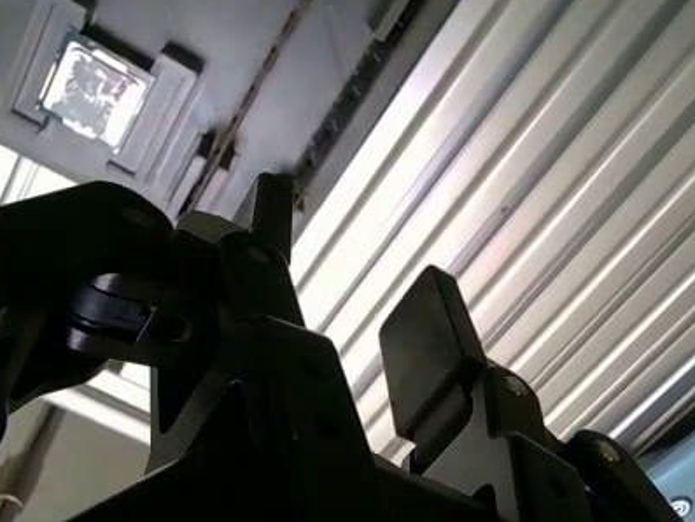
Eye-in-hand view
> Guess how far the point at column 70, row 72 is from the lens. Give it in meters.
Estimated at 0.269 m.
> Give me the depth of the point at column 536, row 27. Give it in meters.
Close to 0.288 m.
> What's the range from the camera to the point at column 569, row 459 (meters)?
About 0.115 m from the camera.
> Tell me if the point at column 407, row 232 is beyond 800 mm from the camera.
No
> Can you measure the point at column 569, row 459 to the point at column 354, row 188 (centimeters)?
About 21.4 cm apart.
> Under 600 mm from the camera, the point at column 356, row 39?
Yes
